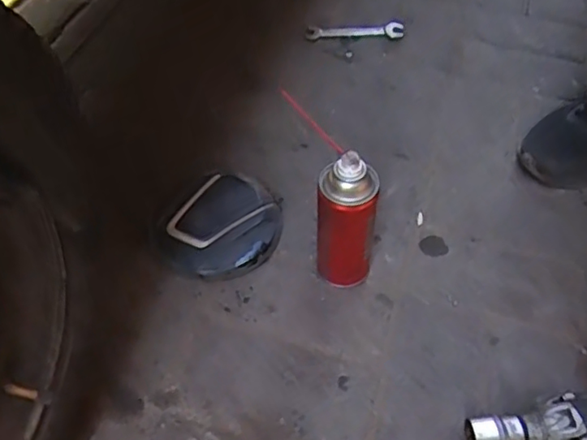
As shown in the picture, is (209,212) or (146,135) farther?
(146,135)

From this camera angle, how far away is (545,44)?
0.95 m

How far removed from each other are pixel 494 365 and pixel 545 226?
21.1 centimetres

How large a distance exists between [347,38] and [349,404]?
23.16 inches

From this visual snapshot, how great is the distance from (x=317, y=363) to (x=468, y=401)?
0.501 ft

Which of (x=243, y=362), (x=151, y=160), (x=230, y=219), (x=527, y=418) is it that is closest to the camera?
(x=527, y=418)

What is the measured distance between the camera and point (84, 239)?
44.6 cm

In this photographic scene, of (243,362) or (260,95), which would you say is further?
(260,95)

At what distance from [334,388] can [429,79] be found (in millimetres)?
516

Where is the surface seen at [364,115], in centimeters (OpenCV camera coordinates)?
(10.0, -14.6, 84.2)

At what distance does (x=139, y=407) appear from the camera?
0.58m

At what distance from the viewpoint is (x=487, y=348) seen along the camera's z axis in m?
0.63

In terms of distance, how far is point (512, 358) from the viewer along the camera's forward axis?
619 mm

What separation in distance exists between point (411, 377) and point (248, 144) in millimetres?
364

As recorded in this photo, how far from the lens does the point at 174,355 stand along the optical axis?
0.61 meters

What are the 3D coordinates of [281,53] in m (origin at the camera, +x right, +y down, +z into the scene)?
(-0.019, -0.253, 0.918)

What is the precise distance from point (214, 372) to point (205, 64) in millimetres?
483

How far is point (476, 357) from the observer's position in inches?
24.35

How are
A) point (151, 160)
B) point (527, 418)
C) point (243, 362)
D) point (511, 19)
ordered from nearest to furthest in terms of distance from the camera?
point (527, 418) → point (243, 362) → point (151, 160) → point (511, 19)

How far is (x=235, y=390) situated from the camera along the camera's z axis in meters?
0.59

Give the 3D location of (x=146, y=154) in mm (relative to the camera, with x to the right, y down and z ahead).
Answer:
(-192, -85, 787)

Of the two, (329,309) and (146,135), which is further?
(146,135)

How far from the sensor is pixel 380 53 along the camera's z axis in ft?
3.03
